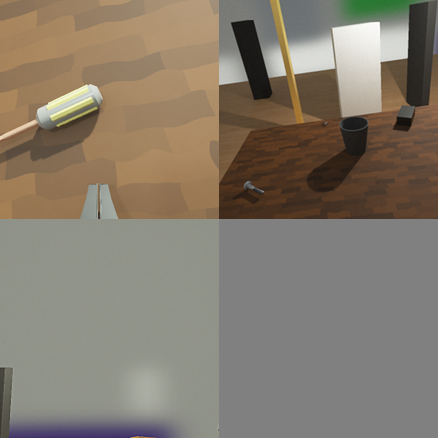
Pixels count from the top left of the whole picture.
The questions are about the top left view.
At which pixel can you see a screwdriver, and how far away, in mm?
(60,112), 136 mm

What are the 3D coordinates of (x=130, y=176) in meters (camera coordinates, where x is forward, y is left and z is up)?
(0.133, -0.012, -0.039)

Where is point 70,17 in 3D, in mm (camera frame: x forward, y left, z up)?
(174, 30, 69)

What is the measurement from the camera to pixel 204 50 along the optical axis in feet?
0.482

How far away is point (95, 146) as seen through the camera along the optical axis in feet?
0.466

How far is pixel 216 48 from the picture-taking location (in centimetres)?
14.6

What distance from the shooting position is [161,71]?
0.148 metres

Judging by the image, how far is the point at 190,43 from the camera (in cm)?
15.0

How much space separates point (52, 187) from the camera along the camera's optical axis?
0.139m

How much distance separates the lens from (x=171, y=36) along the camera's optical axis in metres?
0.154

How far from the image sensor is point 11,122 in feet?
0.519
